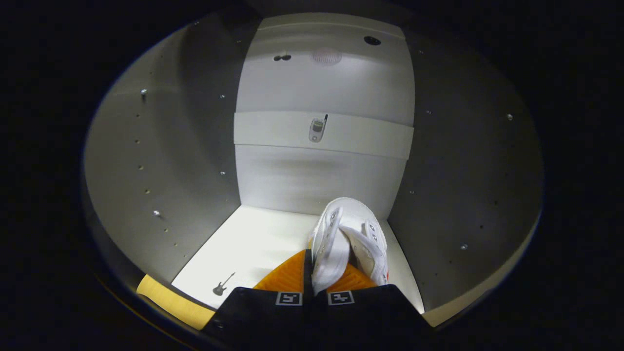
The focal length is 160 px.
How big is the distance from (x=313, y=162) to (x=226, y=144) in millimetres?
168

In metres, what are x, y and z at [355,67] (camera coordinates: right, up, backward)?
(0.068, 0.226, -0.198)

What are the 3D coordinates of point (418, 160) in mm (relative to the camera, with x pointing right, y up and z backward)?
(170, 42, -225)

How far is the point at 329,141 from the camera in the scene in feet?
0.865

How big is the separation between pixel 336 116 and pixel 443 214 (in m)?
0.233

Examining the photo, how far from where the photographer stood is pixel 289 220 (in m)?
0.310

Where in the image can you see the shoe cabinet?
(161, 161)

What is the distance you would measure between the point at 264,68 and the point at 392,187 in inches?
14.15

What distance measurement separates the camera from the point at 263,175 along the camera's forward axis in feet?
1.001

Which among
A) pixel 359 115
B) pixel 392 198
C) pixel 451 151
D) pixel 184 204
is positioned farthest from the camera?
pixel 392 198

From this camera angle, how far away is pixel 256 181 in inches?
12.29

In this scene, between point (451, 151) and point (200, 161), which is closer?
point (451, 151)

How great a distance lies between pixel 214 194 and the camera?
0.239 m

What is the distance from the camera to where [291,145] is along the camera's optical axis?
272mm

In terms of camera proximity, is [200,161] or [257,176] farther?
[257,176]

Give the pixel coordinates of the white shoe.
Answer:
(348, 238)

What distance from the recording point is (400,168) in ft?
0.897

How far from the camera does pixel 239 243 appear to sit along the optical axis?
0.748 ft

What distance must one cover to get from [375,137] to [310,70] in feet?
0.577
